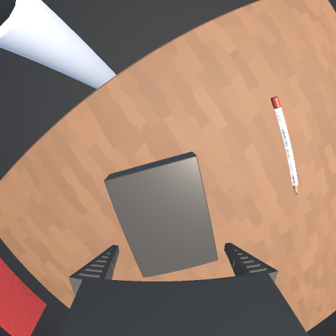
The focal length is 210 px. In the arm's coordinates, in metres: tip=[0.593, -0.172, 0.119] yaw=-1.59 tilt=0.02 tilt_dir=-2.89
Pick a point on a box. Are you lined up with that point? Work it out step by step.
Box: at (164, 214)
Where the gripper would land: (169, 221)
Error right in the picture ≈ -0.005 m
Error up in the picture ≈ 0.007 m
Picture right, in the arm's axes = (cos(yaw), sin(yaw)) = (cos(-1.59), sin(-1.59)) = (-0.019, -1.000)
Picture up, in the arm's axes = (-sin(yaw), cos(yaw)) = (1.000, -0.019)
Move = error right * picture right + error up * picture up = -0.005 * (-0.019, -1.000) + 0.007 * (1.000, -0.019) = (0.007, 0.005) m
Target = tip + move = (0.593, -0.172) + (0.007, 0.005) = (0.600, -0.167) m
Distance to move = sqrt(0.007^2 + 0.005^2) = 0.009 m
Lined up (within 0.02 m)? 0.009 < 0.02, so yes
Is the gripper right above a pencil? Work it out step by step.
Pencil: at (285, 141)
Where the gripper would land: (169, 221)
Error right in the picture ≈ 0.133 m
Error up in the picture ≈ 0.081 m
Picture right, in the arm's axes = (cos(yaw), sin(yaw)) = (cos(-1.59), sin(-1.59)) = (-0.019, -1.000)
Picture up, in the arm's axes = (-sin(yaw), cos(yaw)) = (1.000, -0.019)
Move = error right * picture right + error up * picture up = 0.133 * (-0.019, -1.000) + 0.081 * (1.000, -0.019) = (0.078, -0.135) m
Target = tip + move = (0.593, -0.172) + (0.078, -0.135) = (0.671, -0.307) m
Distance to move = sqrt(0.078^2 + (-0.135)^2) = 0.156 m
Lined up (within 0.02 m)? 0.156 >= 0.02, so no
